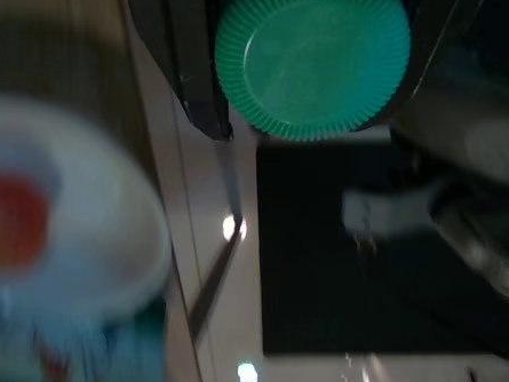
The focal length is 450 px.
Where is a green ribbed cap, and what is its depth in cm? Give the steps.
Pixel: (311, 53)
Edge pixels: (222, 13), (406, 62)
Apparent size = sqrt((406 - 222)**2 + (62 - 13)**2) = 190 px
True size ~ 2.8 cm
Distance from the camera = focal length * true size / apparent size = 450 * 2.8 / 190 = 6.6 cm
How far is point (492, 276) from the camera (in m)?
0.412
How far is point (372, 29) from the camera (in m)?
0.064
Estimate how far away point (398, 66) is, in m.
0.069
